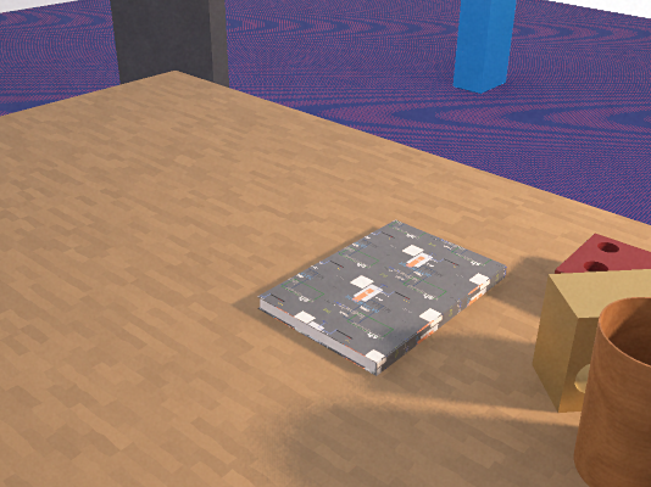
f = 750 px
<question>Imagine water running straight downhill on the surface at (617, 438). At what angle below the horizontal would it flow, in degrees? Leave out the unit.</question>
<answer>88</answer>
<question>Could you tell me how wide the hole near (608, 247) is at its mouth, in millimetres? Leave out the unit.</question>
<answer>23</answer>
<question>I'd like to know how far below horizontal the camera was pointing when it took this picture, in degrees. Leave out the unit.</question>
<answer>30</answer>
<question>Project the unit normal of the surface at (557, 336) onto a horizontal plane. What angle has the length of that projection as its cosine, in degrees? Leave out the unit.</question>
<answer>0</answer>
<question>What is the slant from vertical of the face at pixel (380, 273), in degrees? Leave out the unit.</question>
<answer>90</answer>
